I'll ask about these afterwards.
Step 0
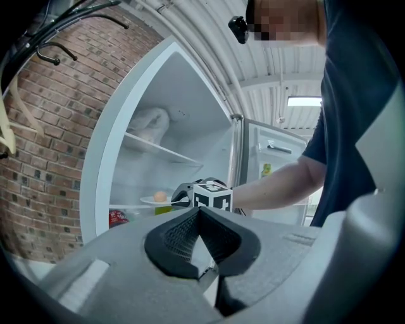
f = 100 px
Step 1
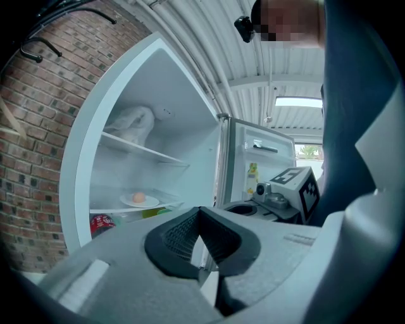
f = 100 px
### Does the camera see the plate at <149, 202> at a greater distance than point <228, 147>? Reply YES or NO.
NO

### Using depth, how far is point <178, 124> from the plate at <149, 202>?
41.2 cm

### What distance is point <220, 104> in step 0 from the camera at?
35.8 cm

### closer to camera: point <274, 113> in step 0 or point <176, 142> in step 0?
point <176, 142> in step 0

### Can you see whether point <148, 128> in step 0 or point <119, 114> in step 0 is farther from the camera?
point <148, 128> in step 0

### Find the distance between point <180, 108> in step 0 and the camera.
39.6 cm

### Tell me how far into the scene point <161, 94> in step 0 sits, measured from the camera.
31.1 cm

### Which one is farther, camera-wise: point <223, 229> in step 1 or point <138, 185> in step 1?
point <138, 185> in step 1

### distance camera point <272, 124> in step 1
241.0 cm

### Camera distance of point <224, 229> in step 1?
6.7 cm

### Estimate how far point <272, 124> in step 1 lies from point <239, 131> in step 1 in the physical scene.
292.1 cm

